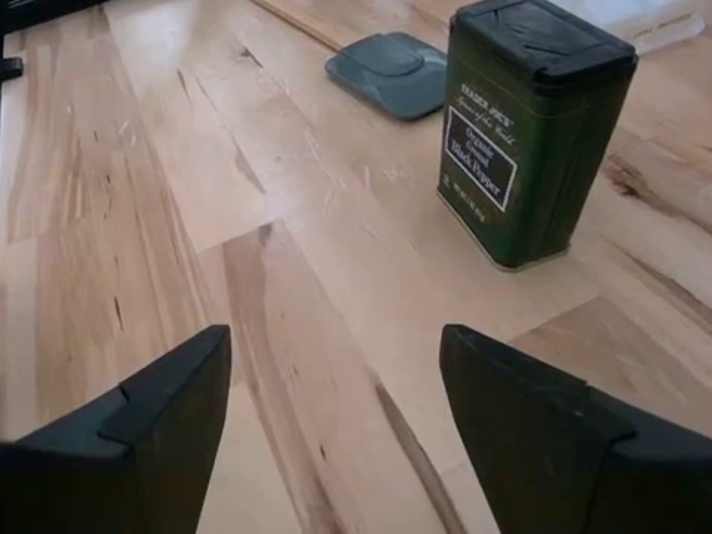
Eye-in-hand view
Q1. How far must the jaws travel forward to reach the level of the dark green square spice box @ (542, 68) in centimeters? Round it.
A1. I'd say 5 cm.

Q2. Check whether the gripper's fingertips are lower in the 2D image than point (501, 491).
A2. No.

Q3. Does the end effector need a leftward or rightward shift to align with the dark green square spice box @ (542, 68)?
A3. Confirmed: right.

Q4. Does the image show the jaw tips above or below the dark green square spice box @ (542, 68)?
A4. The jaw tips appear below the dark green square spice box @ (542, 68) in the image.

